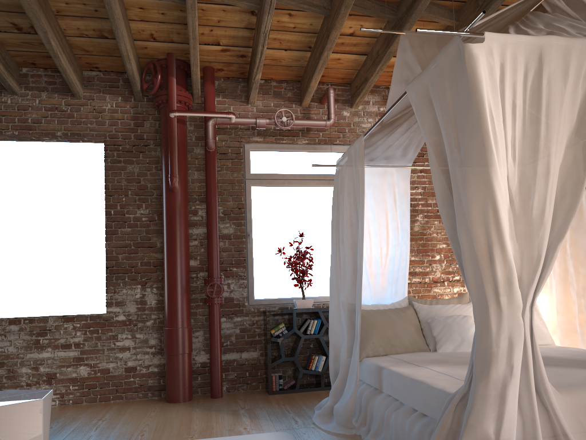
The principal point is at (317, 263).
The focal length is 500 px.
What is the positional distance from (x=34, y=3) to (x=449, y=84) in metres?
3.24

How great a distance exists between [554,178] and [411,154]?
2276 mm

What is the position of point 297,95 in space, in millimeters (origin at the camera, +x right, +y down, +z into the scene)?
(-241, -1881, 5647)

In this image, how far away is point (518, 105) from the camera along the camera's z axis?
7.31ft

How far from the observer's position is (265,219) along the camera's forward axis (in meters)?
5.57

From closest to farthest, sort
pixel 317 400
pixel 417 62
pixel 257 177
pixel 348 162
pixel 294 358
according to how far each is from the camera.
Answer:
pixel 417 62 < pixel 348 162 < pixel 317 400 < pixel 294 358 < pixel 257 177

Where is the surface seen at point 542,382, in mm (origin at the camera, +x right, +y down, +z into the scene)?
(954, 505, 2139)

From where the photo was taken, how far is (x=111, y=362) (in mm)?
5054

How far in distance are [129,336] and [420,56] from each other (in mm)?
3821

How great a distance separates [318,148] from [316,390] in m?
2.67

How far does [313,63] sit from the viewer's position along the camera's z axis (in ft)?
16.3

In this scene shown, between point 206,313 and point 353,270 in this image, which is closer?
point 353,270

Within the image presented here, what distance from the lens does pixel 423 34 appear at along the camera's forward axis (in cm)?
317

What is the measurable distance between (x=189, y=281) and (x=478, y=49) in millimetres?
3669

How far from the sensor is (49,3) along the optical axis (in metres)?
4.09

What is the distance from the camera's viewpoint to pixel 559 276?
420 centimetres

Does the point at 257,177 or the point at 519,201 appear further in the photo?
the point at 257,177

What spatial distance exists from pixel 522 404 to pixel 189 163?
4.25 m

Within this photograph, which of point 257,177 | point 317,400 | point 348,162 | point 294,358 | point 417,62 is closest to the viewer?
point 417,62

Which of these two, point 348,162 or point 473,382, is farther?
point 348,162

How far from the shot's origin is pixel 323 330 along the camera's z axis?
5.23m

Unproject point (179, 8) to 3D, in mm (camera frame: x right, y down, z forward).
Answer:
(-1175, -2143, 4241)

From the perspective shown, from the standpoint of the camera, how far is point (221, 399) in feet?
16.2
